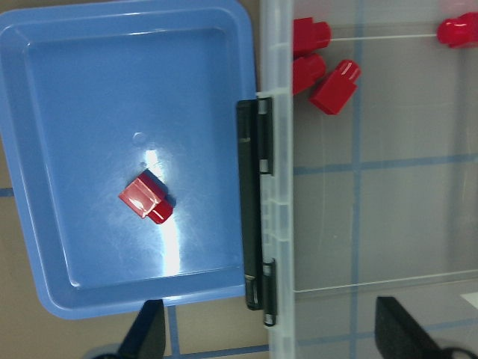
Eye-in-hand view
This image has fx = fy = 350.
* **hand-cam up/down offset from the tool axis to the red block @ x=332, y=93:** Up: 125 mm.
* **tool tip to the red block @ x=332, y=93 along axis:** 221 mm.
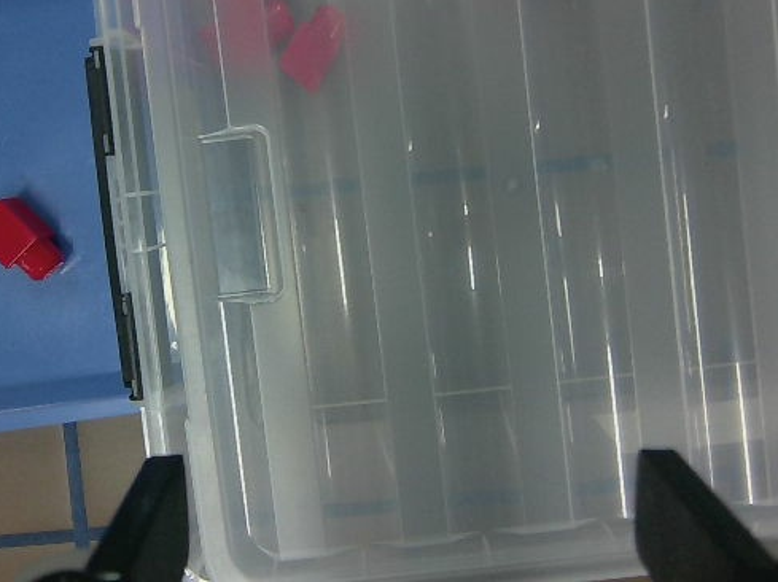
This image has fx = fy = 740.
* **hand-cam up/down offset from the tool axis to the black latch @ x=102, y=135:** Up: 68 mm.
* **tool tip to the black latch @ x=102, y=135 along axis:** 189 mm.
